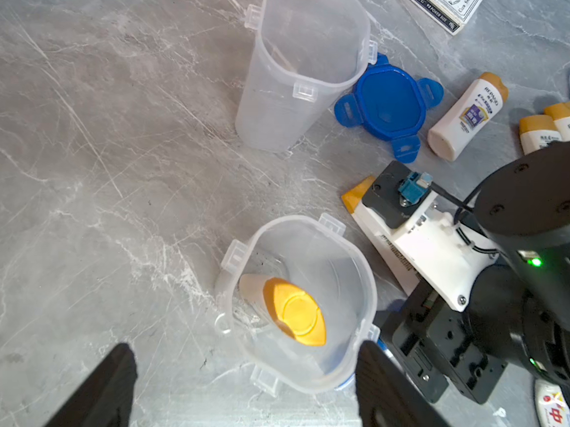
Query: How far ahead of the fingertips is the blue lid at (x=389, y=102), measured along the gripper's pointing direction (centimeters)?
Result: 30.3 centimeters
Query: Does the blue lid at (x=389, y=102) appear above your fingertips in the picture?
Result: Yes
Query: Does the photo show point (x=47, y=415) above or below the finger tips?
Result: Below
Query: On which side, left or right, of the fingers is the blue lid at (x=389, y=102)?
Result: Right
